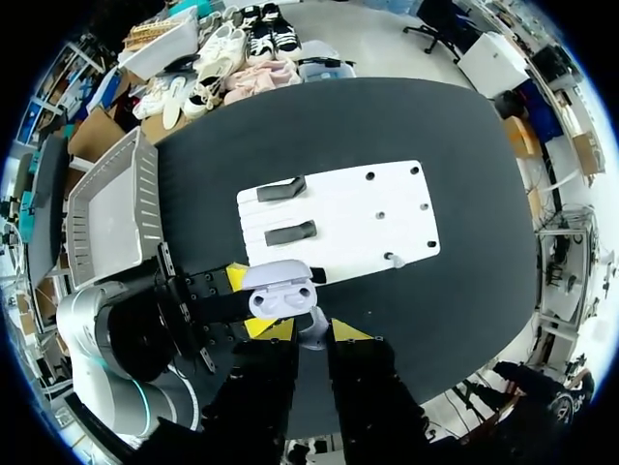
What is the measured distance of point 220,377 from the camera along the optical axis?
29.6 cm

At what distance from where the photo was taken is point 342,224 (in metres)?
0.289

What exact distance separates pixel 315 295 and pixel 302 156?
0.232 meters

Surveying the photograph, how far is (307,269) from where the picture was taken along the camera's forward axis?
13.1cm

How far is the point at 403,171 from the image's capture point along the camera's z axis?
29.0 centimetres

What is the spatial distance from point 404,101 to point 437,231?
0.258 m

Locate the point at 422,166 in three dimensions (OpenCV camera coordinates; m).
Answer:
(0.187, -0.133, 0.299)

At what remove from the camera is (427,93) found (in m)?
0.299

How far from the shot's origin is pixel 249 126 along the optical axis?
0.969 feet

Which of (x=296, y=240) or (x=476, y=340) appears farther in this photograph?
(x=476, y=340)

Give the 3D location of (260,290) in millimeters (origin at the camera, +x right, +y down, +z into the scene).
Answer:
(-37, 33, 138)

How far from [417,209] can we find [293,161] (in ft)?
0.683

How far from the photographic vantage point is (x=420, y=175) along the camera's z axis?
0.290m

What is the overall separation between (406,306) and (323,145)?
29.3cm

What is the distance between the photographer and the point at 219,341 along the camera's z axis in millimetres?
152
